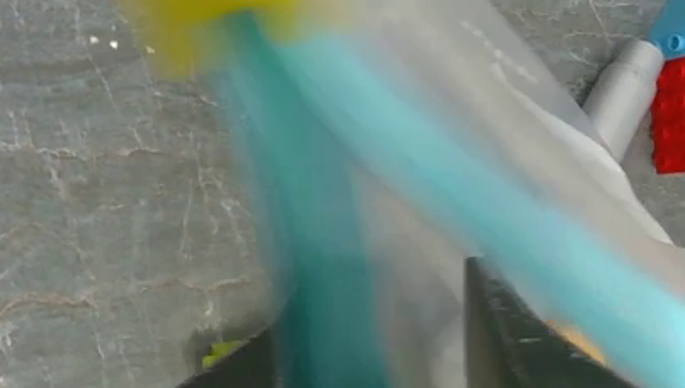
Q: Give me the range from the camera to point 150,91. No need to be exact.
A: About 30 cm
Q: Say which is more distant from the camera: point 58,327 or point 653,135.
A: Point 653,135
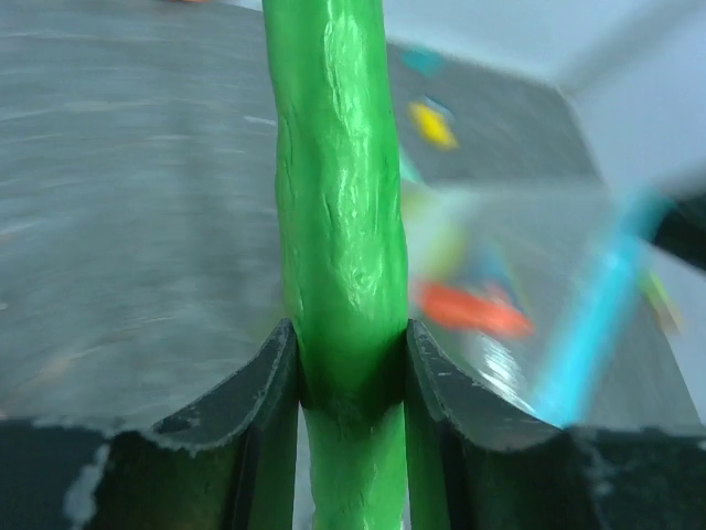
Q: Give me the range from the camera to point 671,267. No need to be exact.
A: About 78 cm
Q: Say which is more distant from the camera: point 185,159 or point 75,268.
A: Point 185,159
